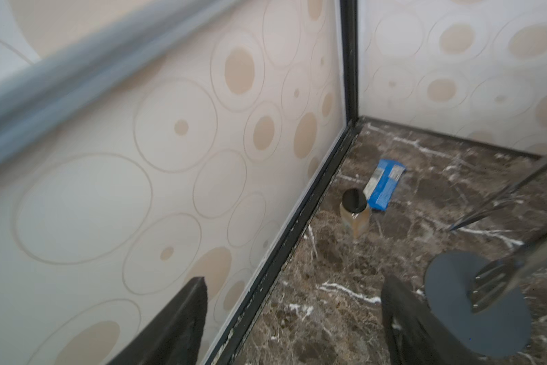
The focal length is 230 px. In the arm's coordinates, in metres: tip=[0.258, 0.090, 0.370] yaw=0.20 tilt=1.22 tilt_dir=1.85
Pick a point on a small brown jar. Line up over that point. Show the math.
Small brown jar: at (354, 213)
Going straight down, the gripper lands at: (341, 357)
Gap right in the picture ≈ 0.053 m
Gap up in the picture ≈ 0.178 m
Picture right, in the arm's axes = (cos(yaw), sin(yaw)) = (cos(0.20), sin(0.20)) = (0.980, 0.199)
Picture up, in the arm's axes = (-sin(yaw), cos(yaw)) = (-0.199, 0.980)
Move = gap right × picture right + gap up × picture up = 0.053 × (0.980, 0.199) + 0.178 × (-0.199, 0.980) = (0.017, 0.185) m
Goal = tip + move = (0.258, 0.090) + (0.017, 0.185) = (0.275, 0.275) m
Length of the move = √(0.017² + 0.185²) = 0.186 m
Lined up to begin with (within 0.02 m)? 0.186 ≥ 0.02, so no
